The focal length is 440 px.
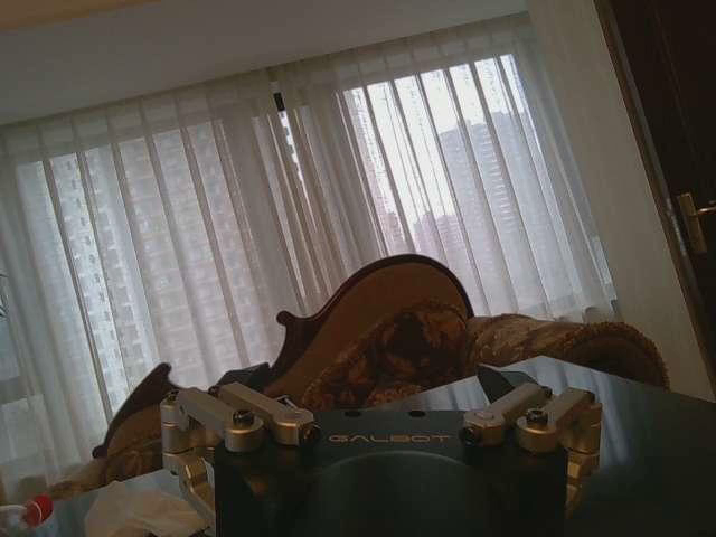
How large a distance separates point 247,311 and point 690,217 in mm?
2078

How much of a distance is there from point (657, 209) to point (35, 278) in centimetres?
303.6

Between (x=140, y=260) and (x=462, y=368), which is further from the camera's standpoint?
(x=140, y=260)

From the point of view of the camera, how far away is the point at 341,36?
2253 mm

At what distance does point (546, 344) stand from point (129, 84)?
7.267ft

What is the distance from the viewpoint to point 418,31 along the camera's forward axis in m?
2.41

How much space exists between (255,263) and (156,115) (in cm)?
101.9

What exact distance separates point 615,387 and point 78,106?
8.713 feet

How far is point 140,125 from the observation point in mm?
2471

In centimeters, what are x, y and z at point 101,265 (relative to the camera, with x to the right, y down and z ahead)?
(-137.8, -3.2, 239.7)

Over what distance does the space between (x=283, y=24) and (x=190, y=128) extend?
2.791 feet

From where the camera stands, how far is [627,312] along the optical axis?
2107mm

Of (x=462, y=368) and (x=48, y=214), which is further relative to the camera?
(x=48, y=214)

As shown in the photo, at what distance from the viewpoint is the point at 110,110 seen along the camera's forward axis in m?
2.46

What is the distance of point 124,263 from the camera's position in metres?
2.41

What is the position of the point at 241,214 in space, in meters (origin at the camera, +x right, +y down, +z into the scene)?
(-0.629, -0.326, 2.491)

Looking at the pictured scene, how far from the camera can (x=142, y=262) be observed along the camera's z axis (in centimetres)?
241.9

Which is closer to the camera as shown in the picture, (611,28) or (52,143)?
(611,28)

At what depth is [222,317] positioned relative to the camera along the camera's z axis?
243.9 centimetres

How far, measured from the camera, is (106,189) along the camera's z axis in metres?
2.43

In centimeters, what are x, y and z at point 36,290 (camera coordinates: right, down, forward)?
(-171.4, 10.3, 236.3)
